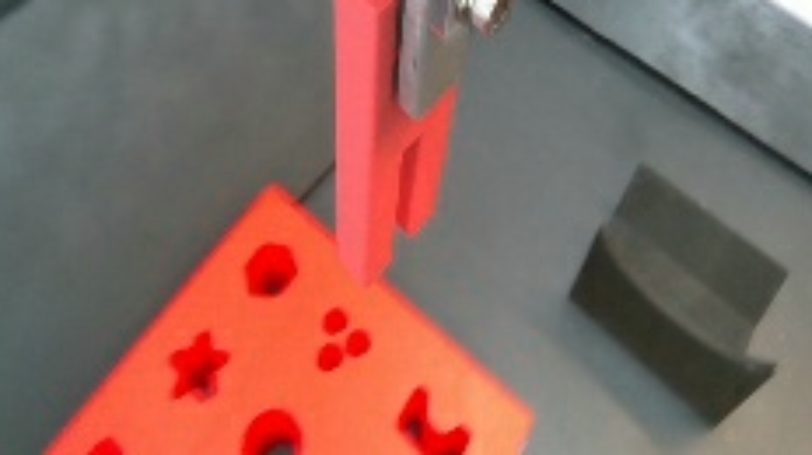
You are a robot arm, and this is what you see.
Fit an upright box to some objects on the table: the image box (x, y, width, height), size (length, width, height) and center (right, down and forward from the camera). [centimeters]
- black curved block: [570, 168, 218, 256], [11.8, 11.0, 6.6], [20.9, 1.5, 43.6] cm

